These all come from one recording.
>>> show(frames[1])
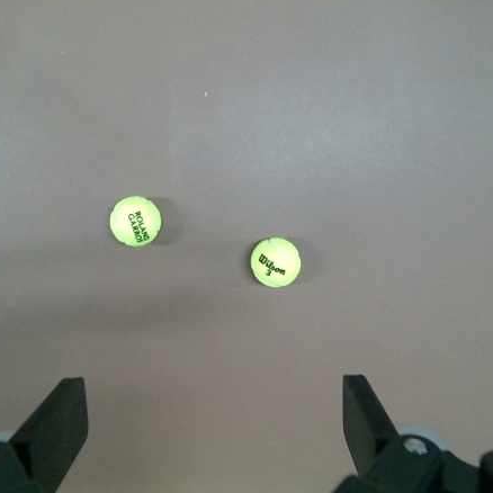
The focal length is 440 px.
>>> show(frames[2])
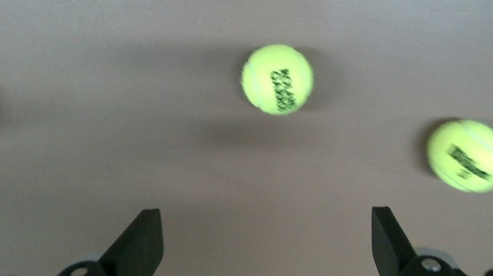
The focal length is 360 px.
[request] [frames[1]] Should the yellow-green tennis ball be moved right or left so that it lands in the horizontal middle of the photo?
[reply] right
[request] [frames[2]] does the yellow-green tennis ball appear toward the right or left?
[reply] right
